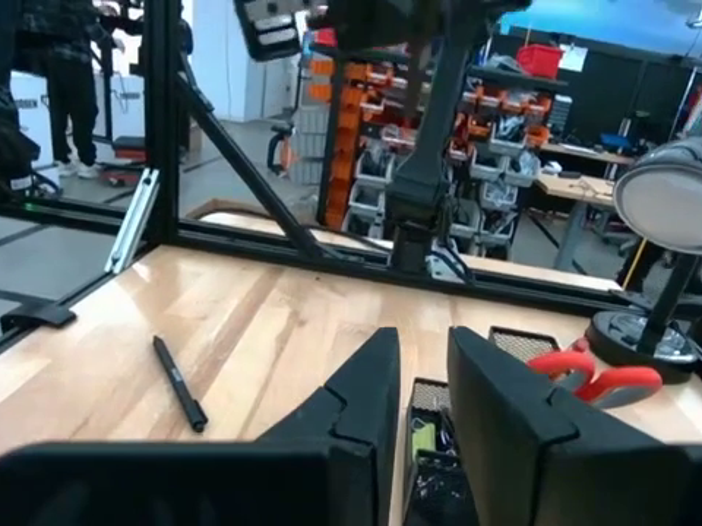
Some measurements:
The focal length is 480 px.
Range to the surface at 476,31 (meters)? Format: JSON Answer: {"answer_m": 0.574}
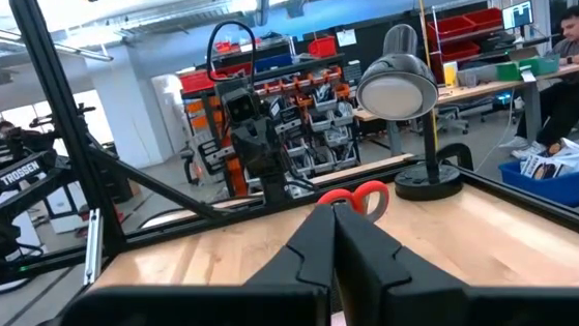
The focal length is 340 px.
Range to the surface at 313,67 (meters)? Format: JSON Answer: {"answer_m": 2.174}
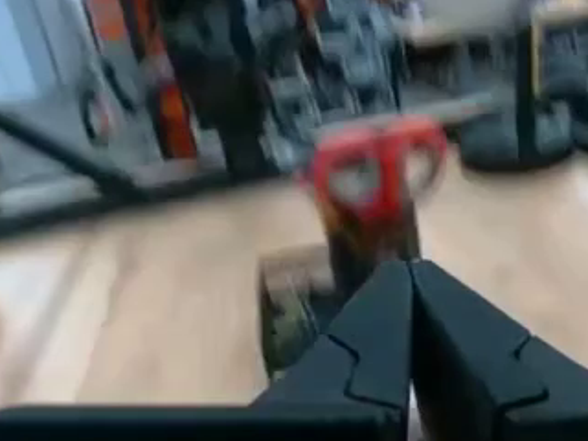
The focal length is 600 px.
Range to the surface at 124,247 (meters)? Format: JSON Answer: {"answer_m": 0.622}
